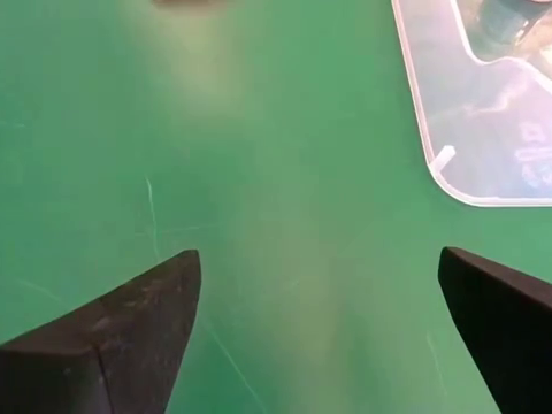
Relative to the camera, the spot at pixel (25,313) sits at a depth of 14.6 centimeters.
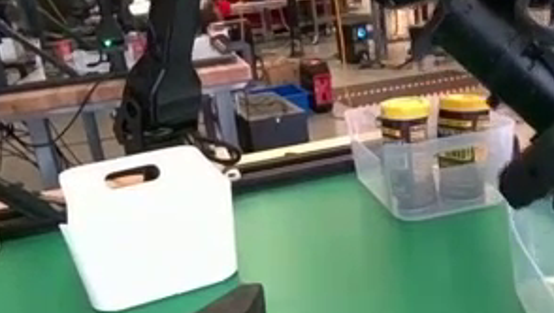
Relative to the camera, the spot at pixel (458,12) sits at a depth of 40.5 centimeters.
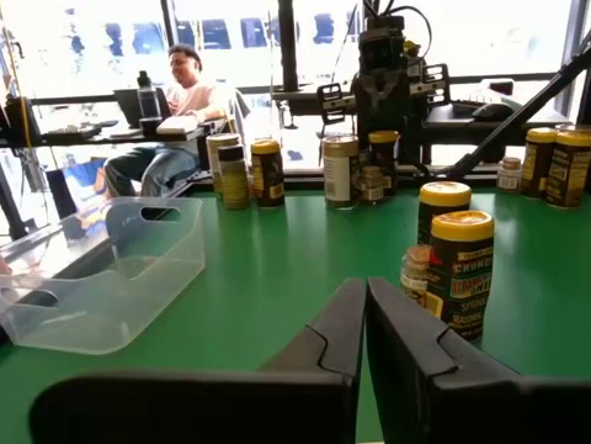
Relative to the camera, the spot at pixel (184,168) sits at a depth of 258.1 centimeters.
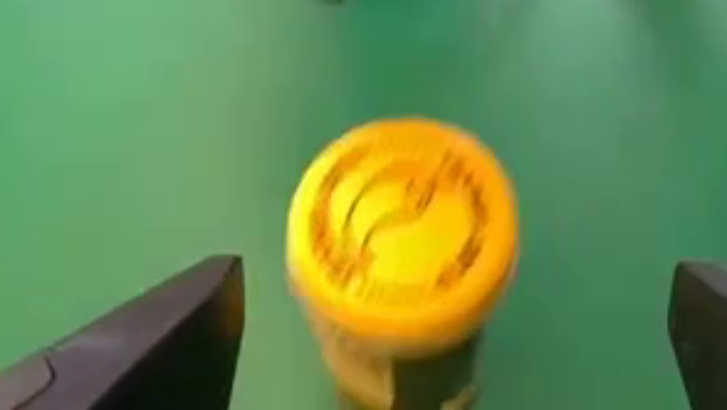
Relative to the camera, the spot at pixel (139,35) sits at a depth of 33.2 centimeters.
